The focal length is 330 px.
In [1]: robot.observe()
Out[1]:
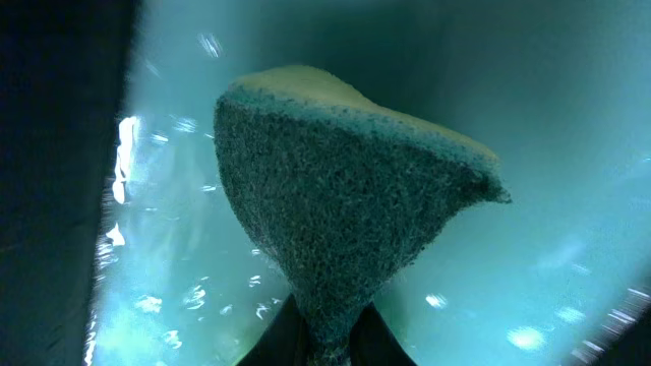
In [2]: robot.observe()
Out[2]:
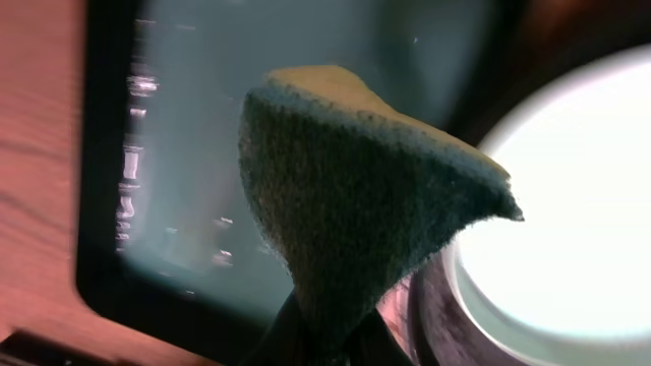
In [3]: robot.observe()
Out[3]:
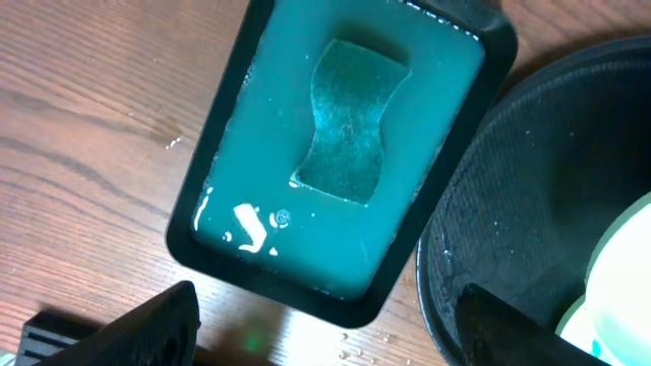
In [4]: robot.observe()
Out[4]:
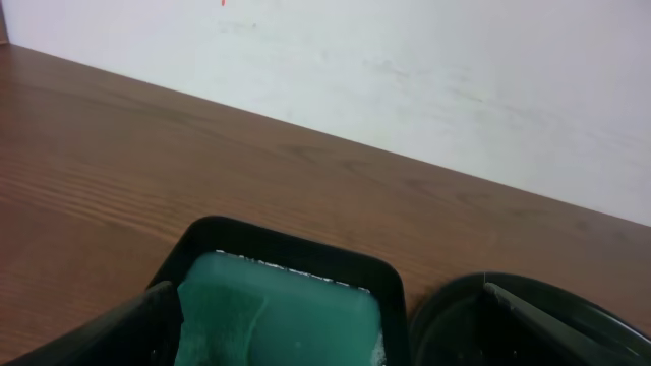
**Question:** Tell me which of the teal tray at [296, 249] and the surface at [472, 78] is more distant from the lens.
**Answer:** The surface at [472, 78].

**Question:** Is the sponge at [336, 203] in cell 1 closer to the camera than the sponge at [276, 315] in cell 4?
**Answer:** Yes.

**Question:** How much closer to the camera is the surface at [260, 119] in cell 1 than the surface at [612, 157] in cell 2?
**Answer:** 10.4 centimetres.

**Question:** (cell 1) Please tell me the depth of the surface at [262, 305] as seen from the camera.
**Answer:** 12.4 centimetres.

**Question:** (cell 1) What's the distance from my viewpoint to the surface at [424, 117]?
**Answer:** 9.6 centimetres.

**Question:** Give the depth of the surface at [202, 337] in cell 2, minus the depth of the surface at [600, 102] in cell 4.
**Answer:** -33.5 centimetres.

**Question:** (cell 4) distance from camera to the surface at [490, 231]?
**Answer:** 48.7 centimetres.

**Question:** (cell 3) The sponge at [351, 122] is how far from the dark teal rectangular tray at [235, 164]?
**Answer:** 10.6 centimetres.

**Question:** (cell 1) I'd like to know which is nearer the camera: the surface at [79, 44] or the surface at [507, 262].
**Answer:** The surface at [79, 44].

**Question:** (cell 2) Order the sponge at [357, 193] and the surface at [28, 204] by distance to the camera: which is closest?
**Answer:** The sponge at [357, 193].

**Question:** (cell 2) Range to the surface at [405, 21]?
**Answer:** 16.2 centimetres.

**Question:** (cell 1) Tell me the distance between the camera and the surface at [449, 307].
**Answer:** 11.7 centimetres.

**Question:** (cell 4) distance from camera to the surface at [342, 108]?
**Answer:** 59.8 centimetres.

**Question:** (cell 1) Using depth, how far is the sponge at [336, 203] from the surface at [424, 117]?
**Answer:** 4.8 centimetres.

